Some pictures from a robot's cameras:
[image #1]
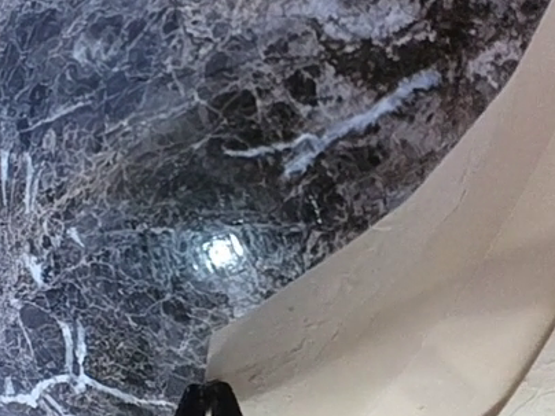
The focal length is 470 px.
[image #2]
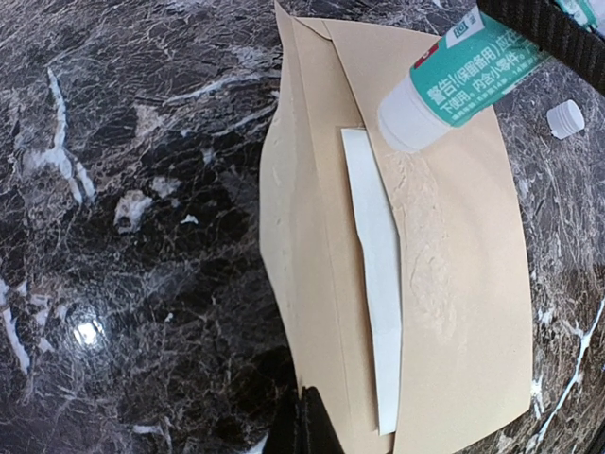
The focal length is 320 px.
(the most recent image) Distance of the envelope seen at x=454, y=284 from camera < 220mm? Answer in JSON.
{"answer": true}
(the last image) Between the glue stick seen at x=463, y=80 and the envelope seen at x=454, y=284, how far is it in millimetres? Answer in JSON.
{"answer_mm": 93}
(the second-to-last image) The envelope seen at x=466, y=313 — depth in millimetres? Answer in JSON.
{"answer_mm": 103}
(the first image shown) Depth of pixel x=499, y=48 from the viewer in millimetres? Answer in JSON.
{"answer_mm": 99}
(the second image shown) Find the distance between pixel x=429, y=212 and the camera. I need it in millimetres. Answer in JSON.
{"answer_mm": 132}
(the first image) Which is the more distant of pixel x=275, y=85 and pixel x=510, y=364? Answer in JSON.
{"answer": "pixel x=275, y=85"}
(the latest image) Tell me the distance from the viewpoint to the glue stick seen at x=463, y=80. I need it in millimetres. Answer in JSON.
{"answer_mm": 69}
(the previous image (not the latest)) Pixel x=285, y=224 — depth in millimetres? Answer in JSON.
{"answer_mm": 126}
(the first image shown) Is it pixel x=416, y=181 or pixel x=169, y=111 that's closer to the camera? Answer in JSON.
{"answer": "pixel x=416, y=181"}
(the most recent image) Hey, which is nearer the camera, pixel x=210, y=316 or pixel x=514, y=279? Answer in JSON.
{"answer": "pixel x=210, y=316"}
